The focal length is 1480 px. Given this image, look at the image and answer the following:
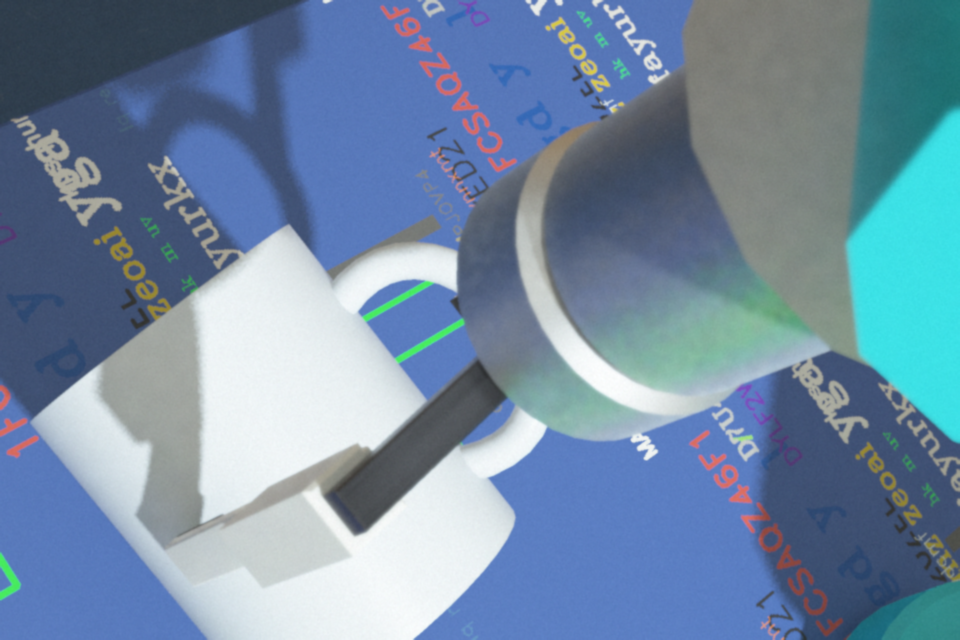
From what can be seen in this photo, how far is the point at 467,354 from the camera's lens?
53.9 centimetres

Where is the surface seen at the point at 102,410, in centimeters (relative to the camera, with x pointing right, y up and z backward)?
(-9.0, -2.2, -35.3)

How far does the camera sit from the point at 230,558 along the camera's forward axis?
0.324 metres

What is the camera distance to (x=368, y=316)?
1.737 feet

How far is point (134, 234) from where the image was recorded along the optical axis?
50.7 centimetres

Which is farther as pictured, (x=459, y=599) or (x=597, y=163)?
(x=459, y=599)

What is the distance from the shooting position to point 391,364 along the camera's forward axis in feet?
1.268

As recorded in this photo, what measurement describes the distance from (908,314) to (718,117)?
51 mm

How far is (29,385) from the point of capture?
1.554 ft

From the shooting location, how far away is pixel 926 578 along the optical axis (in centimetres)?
57.8

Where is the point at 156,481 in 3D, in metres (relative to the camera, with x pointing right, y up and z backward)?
(-0.078, -0.039, -0.355)

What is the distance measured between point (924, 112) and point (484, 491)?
10.41 inches

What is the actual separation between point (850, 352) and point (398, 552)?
0.591ft

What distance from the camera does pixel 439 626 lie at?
1.623 ft

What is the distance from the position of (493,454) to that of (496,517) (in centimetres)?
1.7

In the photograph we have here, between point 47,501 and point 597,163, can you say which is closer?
point 597,163

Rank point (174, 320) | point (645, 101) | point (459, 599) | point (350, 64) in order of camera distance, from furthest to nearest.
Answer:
point (350, 64)
point (459, 599)
point (174, 320)
point (645, 101)

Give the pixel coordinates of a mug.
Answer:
[269,415]
